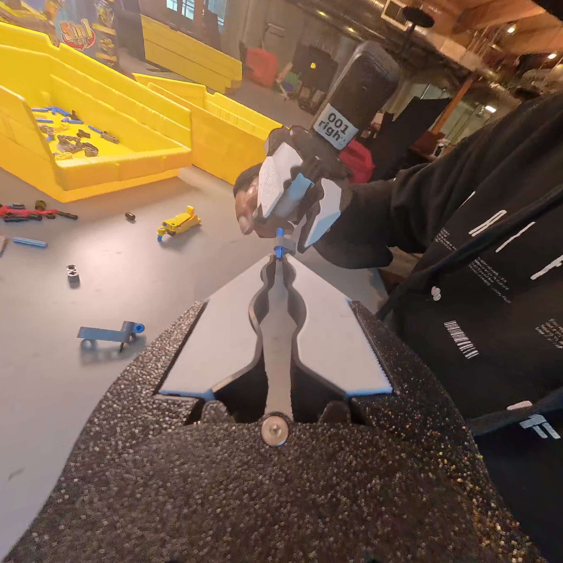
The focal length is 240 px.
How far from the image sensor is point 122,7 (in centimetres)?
68.5

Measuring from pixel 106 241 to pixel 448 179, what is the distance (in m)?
0.430

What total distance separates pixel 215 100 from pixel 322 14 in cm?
539.1

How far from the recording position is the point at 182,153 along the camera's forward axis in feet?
1.199

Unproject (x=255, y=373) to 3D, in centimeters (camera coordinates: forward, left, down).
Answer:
(7.0, 0.8, 2.7)

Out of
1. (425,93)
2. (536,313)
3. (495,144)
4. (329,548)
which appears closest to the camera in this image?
(329,548)

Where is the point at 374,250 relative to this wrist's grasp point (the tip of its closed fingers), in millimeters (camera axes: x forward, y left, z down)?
(282, -171, -42)

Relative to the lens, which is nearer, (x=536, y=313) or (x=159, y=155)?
(x=536, y=313)

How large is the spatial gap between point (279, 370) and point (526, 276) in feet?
0.733

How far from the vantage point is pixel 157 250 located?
269mm

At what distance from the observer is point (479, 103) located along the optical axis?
4.693m

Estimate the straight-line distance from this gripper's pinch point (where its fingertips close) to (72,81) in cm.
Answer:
52.9

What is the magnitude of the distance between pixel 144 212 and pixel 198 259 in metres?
0.105

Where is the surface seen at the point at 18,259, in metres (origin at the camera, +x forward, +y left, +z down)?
(0.203, 0.226, -0.019)

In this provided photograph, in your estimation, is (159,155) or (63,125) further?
(63,125)

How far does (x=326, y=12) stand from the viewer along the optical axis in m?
3.992

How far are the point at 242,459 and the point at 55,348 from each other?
0.631 ft

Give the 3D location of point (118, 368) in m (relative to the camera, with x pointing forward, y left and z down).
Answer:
(0.171, 0.118, 0.063)

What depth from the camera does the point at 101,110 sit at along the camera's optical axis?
1.308 feet

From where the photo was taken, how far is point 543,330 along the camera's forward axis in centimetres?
17.3

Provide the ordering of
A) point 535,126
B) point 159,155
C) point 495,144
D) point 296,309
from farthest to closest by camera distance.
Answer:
point 159,155 → point 495,144 → point 535,126 → point 296,309

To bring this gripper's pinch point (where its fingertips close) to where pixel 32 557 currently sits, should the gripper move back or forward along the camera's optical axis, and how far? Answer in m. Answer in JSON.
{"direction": "back", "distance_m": 0.114}

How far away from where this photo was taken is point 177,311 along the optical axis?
222mm

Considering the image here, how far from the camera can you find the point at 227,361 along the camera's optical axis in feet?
0.235

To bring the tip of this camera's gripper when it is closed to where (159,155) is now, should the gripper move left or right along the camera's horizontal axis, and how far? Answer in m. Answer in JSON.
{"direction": "left", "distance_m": 0.169}

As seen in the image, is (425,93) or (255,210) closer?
(255,210)

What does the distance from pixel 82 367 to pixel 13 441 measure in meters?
0.045
